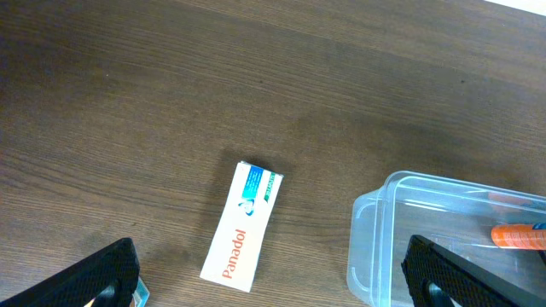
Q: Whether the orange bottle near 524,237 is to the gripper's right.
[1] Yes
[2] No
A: [1] Yes
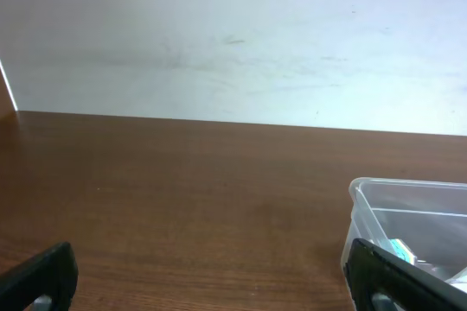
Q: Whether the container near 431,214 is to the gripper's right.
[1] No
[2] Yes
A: [2] Yes
